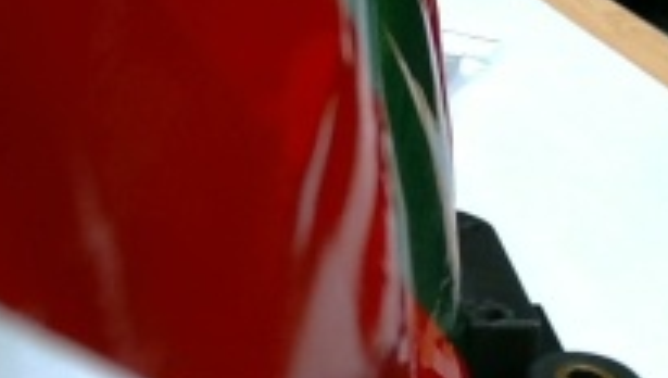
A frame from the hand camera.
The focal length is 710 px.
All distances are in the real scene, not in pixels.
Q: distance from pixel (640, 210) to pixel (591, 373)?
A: About 36.5 centimeters.
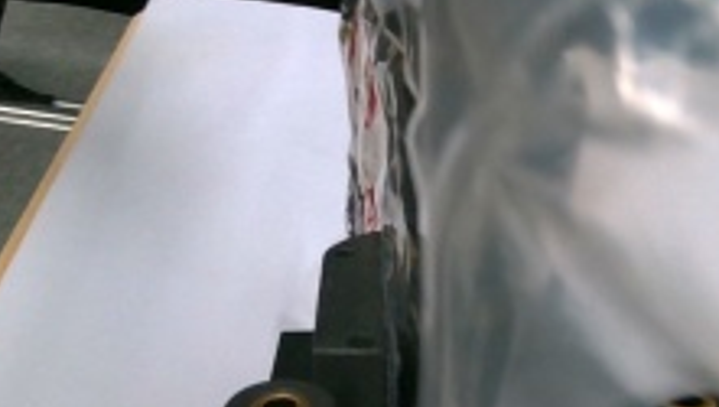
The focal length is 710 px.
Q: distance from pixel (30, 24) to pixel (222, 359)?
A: About 162.2 centimeters.
